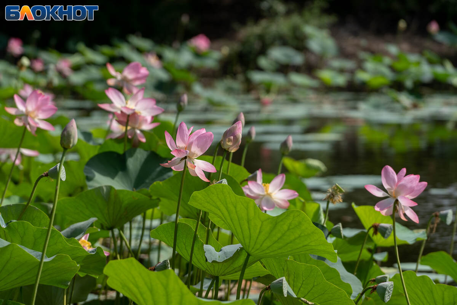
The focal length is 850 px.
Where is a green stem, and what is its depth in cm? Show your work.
Location: (178, 214)
Edges: (171, 269), (185, 159)
Size in pixels = √((185 − 171)² + (269 − 159)²) = 111 px
Physical size ≈ 32.2 cm
Depth = focal length × physical size / size in pixels = 850 × 32.2 / 111 = 246.6 cm
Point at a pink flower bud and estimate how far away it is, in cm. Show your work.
Location: (232, 137)
Edges: (227, 150), (239, 121)
Size in pixels = √((239 − 227)² + (150 − 121)²) = 31 px
Physical size ≈ 9.5 cm
Depth = focal length × physical size / size in pixels = 850 × 9.5 / 31 = 260.5 cm
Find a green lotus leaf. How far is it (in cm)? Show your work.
Location: (262, 225)
Edges: (192, 196), (336, 256)
Size in pixels = √((336 − 192)² + (256 − 196)²) = 156 px
Physical size ≈ 44.7 cm
Depth = focal length × physical size / size in pixels = 850 × 44.7 / 156 = 243.6 cm
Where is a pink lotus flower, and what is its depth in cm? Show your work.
Location: (131, 103)
Edges: (98, 103), (163, 109)
Size in pixels = √((163 − 98)² + (109 − 103)²) = 65 px
Physical size ≈ 25.5 cm
Depth = focal length × physical size / size in pixels = 850 × 25.5 / 65 = 333.5 cm
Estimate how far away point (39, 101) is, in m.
3.286
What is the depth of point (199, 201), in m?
2.436
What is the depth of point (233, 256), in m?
2.441
